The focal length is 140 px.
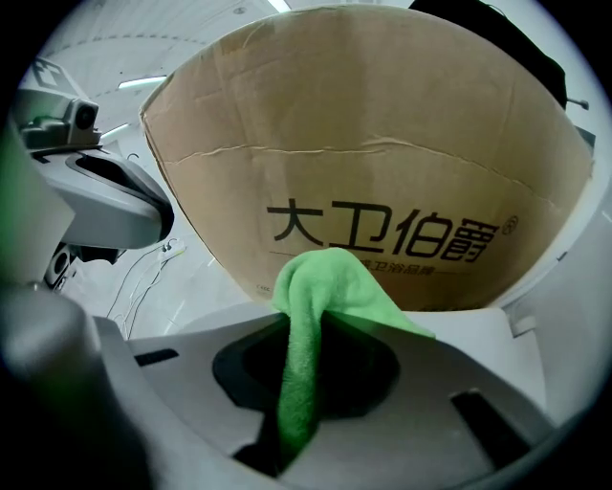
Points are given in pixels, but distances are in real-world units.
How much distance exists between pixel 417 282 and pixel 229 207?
1.124 feet

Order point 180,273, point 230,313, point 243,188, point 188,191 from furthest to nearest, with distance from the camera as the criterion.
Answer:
1. point 180,273
2. point 230,313
3. point 188,191
4. point 243,188

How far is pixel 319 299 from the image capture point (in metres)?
0.10

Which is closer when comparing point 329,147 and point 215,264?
point 329,147

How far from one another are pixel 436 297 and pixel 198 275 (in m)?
0.95

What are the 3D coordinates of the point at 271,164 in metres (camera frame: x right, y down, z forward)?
(-0.041, -0.085, 0.147)

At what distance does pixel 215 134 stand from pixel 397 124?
18.9cm

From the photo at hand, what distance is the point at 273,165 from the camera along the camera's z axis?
0.482 feet

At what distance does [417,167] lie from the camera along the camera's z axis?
0.364ft

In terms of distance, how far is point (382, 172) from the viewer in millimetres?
125

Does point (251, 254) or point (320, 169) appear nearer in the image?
point (320, 169)

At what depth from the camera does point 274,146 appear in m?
0.13

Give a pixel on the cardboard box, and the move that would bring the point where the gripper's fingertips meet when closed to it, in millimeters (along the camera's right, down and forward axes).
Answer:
(382, 163), offset (79, -128, 13)

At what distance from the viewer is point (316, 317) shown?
94 mm

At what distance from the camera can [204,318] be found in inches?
19.15

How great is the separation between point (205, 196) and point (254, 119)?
0.513 feet

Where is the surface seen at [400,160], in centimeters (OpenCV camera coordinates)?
(8.7, -7.6, 11.2)

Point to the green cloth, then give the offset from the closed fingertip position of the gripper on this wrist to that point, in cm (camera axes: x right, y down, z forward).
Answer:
[304,330], offset (0.5, 0.4, -2.3)

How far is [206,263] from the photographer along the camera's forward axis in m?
0.71
